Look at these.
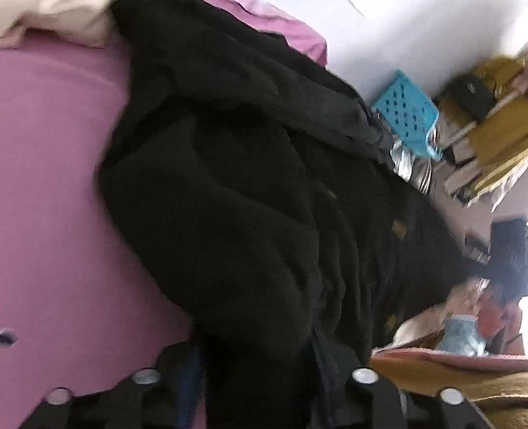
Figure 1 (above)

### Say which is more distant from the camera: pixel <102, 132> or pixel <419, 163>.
pixel <419, 163>

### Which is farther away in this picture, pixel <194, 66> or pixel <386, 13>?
pixel <386, 13>

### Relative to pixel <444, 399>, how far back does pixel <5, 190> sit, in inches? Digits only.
2.2

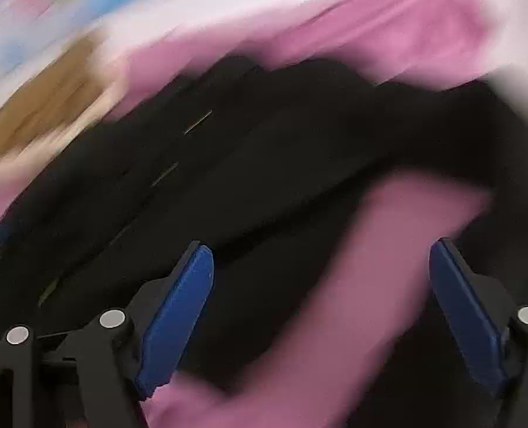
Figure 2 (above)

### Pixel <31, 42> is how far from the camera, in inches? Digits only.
24.4

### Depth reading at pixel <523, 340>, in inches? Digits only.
2.5

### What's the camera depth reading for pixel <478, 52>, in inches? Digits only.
16.6

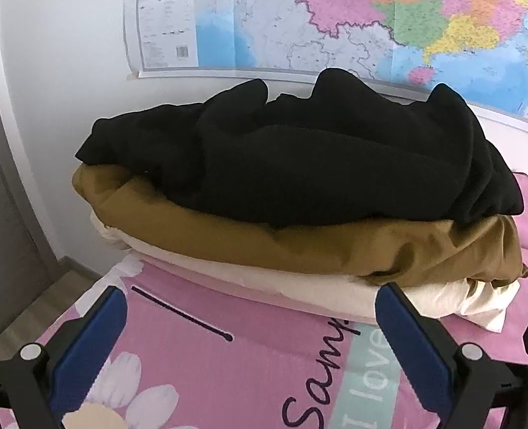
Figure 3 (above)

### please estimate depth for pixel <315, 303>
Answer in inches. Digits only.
9.3

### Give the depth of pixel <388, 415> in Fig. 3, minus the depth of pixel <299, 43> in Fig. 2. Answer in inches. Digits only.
-11.7

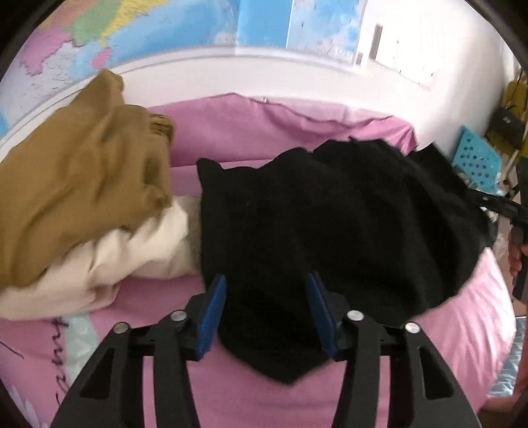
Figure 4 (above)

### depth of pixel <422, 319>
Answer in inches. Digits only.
4.9

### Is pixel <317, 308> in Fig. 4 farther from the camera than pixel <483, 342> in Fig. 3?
No

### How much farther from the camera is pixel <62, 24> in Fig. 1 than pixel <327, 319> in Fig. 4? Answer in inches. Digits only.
3.8

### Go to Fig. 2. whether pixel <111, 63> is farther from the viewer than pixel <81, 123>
Yes

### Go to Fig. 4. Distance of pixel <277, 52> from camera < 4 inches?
No

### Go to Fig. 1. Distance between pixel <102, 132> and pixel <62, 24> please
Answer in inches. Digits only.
4.8

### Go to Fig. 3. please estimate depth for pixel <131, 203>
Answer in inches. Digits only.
9.9

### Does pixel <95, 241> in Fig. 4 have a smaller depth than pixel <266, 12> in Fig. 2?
Yes

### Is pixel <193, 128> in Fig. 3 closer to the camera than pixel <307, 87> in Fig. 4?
Yes

